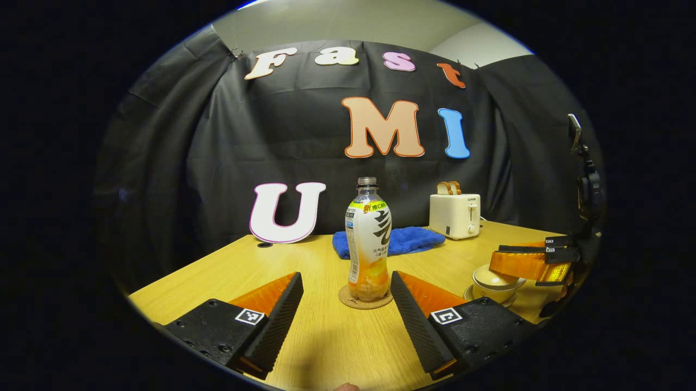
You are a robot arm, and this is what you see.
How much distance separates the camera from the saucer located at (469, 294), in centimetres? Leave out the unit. 17.3
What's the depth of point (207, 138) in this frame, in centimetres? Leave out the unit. 54.6
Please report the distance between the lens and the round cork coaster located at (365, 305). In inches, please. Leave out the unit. 8.1
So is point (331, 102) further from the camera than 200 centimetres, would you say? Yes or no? No.
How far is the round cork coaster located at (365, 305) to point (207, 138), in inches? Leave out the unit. 34.9
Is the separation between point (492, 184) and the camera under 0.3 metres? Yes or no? No.
